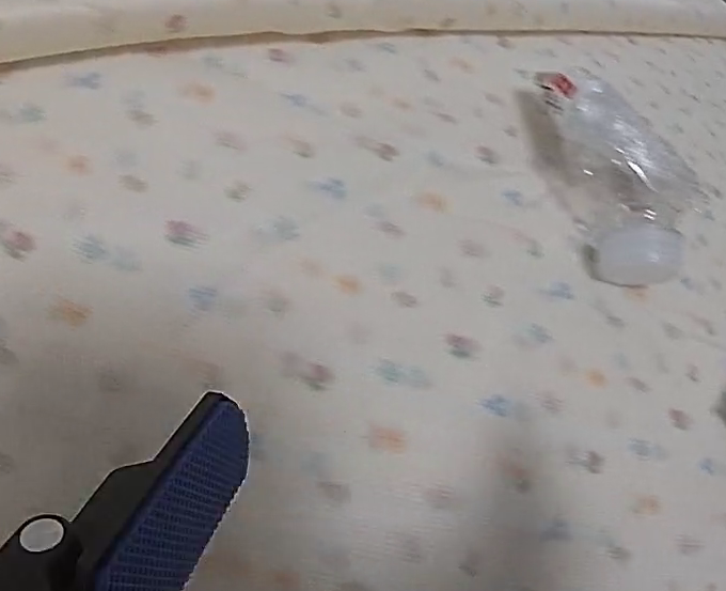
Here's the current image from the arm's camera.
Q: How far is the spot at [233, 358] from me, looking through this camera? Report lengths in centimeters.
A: 16.9cm.
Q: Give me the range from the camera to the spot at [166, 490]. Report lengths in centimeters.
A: 9.3cm.
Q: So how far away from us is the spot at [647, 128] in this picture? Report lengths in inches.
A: 9.3in.
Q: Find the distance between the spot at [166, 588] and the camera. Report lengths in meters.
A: 0.089m.
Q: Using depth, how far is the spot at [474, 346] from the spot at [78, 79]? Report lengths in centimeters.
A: 15.2cm.
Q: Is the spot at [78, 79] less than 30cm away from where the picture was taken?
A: Yes.
